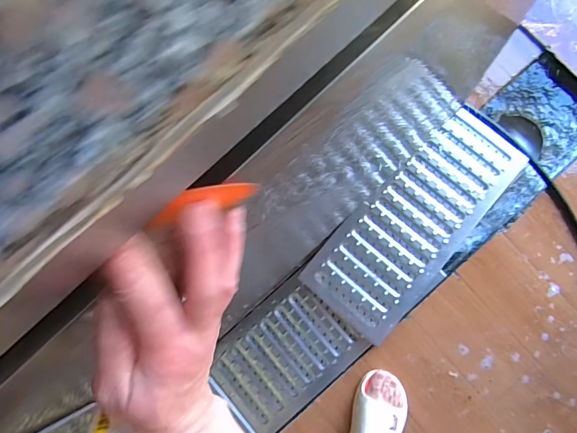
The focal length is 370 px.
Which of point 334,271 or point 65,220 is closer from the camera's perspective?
point 65,220

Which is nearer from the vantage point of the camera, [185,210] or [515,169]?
[185,210]

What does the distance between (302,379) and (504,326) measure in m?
0.492

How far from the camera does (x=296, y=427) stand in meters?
0.882

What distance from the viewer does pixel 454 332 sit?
2.753 ft

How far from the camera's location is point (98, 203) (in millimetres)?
142

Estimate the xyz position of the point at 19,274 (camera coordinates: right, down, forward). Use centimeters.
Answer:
(-9.3, 2.0, 14.4)

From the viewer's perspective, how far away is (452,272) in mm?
863

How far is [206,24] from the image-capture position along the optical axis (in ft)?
0.412

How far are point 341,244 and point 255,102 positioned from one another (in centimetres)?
37.3

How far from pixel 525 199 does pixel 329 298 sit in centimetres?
54.3

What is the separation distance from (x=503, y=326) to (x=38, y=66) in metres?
0.957

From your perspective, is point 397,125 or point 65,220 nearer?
point 65,220

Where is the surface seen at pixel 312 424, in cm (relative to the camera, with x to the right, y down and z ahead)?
(6.0, 48.3, 87.4)

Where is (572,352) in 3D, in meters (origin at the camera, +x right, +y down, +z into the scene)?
(0.650, 0.311, 0.784)

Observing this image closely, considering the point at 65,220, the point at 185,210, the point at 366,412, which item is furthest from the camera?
the point at 366,412

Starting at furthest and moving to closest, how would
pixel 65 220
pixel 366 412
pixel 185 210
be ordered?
pixel 366 412, pixel 185 210, pixel 65 220

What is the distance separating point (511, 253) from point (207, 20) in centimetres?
91.5

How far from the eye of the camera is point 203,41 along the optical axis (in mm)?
126

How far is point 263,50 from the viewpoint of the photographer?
137mm

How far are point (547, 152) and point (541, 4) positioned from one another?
0.374m

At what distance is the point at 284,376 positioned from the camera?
0.900 metres

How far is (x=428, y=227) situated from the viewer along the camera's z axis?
2.795 feet
